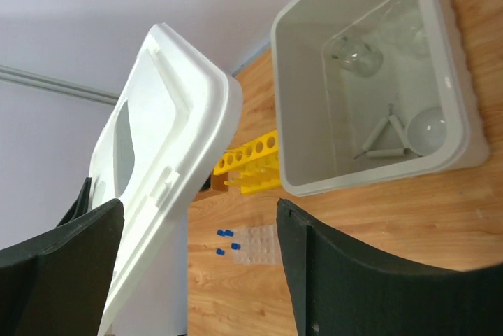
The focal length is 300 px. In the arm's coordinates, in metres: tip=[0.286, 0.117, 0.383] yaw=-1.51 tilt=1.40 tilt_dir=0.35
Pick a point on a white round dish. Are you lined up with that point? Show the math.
White round dish: pixel (428, 129)
Where the gripper would land if it went straight down: (488, 247)
Error right in the picture ≈ -0.014 m
Error up in the picture ≈ 0.143 m
Picture right, in the arm's axes = (cos(yaw), sin(yaw)) = (cos(-1.51), sin(-1.51)) = (0.061, -0.998)
Picture up, in the arm's axes = (-sin(yaw), cos(yaw)) = (0.998, 0.061)
Move = error right × picture right + error up × picture up = -0.014 × (0.061, -0.998) + 0.143 × (0.998, 0.061) = (0.142, 0.023) m
New position = tip + move = (0.286, 0.117) + (0.142, 0.023) = (0.428, 0.140) m
Length of the move = √(0.142² + 0.023²) = 0.144 m
Lined up (within 0.02 m)? 0.144 ≥ 0.02, so no
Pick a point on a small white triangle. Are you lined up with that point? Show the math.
Small white triangle: pixel (383, 136)
Where the gripper would land if it went straight down: (488, 247)
Error right in the picture ≈ -0.076 m
Error up in the picture ≈ 0.164 m
Picture right, in the arm's axes = (cos(yaw), sin(yaw)) = (cos(-1.51), sin(-1.51)) = (0.061, -0.998)
Picture up, in the arm's axes = (-sin(yaw), cos(yaw)) = (0.998, 0.061)
Move = error right × picture right + error up × picture up = -0.076 × (0.061, -0.998) + 0.164 × (0.998, 0.061) = (0.159, 0.086) m
New position = tip + move = (0.286, 0.117) + (0.159, 0.086) = (0.445, 0.203) m
Length of the move = √(0.159² + 0.086²) = 0.181 m
Lined up (within 0.02 m)? 0.181 ≥ 0.02, so no
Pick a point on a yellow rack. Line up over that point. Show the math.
Yellow rack: pixel (250, 156)
Where the gripper would land if it went straight down: (488, 247)
Error right in the picture ≈ -0.285 m
Error up in the picture ≈ 0.188 m
Picture right, in the arm's axes = (cos(yaw), sin(yaw)) = (cos(-1.51), sin(-1.51)) = (0.061, -0.998)
Picture up, in the arm's axes = (-sin(yaw), cos(yaw)) = (0.998, 0.061)
Move = error right × picture right + error up × picture up = -0.285 × (0.061, -0.998) + 0.188 × (0.998, 0.061) = (0.170, 0.296) m
New position = tip + move = (0.286, 0.117) + (0.170, 0.296) = (0.456, 0.413) m
Length of the move = √(0.170² + 0.296²) = 0.341 m
Lined up to begin with (within 0.02 m)? 0.341 ≥ 0.02, so no
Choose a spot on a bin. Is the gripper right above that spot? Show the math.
Bin: pixel (309, 125)
Where the gripper would land if it went straight down: (488, 247)
Error right in the picture ≈ -0.139 m
Error up in the picture ≈ 0.187 m
Picture right, in the arm's axes = (cos(yaw), sin(yaw)) = (cos(-1.51), sin(-1.51)) = (0.061, -0.998)
Picture up, in the arm's axes = (-sin(yaw), cos(yaw)) = (0.998, 0.061)
Move = error right × picture right + error up × picture up = -0.139 × (0.061, -0.998) + 0.187 × (0.998, 0.061) = (0.178, 0.150) m
New position = tip + move = (0.286, 0.117) + (0.178, 0.150) = (0.464, 0.267) m
Length of the move = √(0.178² + 0.150²) = 0.233 m
Lined up (within 0.02 m)? 0.233 ≥ 0.02, so no
